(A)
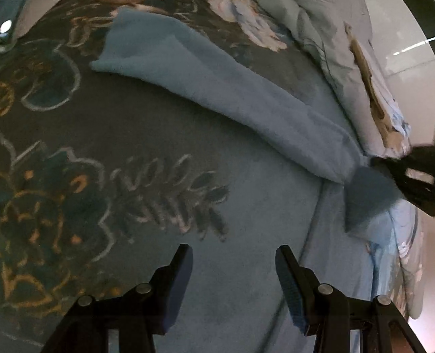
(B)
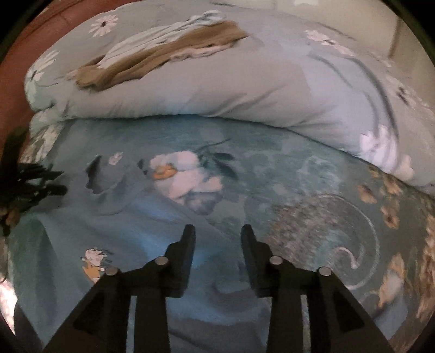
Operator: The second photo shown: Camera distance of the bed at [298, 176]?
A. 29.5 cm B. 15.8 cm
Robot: B
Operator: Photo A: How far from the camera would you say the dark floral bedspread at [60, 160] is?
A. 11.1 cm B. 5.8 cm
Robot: A
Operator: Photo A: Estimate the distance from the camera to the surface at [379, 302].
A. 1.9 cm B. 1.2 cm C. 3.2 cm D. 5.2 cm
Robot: D
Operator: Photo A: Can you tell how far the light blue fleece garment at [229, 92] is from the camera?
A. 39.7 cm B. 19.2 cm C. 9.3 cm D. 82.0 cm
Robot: B
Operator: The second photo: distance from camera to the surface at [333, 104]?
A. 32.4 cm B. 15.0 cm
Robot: B
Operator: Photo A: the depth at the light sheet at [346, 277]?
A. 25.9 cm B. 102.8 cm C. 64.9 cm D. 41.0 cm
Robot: A
